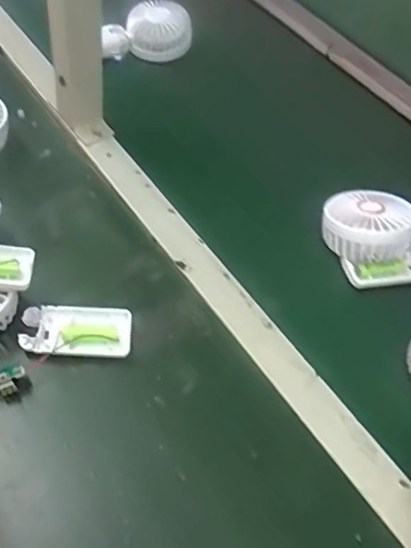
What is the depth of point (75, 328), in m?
0.47
